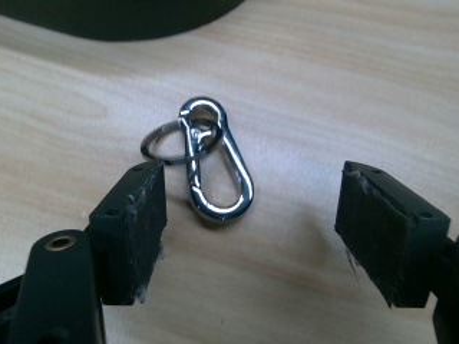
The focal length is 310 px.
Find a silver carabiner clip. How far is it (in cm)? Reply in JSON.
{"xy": [218, 214], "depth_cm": 11.0}
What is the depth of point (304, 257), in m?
0.109
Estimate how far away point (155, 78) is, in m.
0.130
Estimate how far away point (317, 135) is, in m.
0.125
